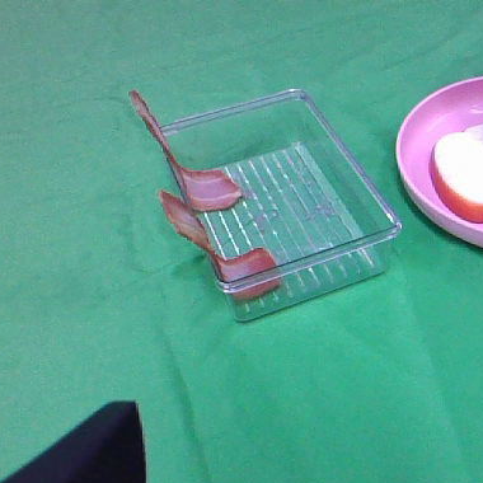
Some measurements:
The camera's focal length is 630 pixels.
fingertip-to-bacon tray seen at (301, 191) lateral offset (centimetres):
left: 1.2
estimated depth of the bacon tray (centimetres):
53.0
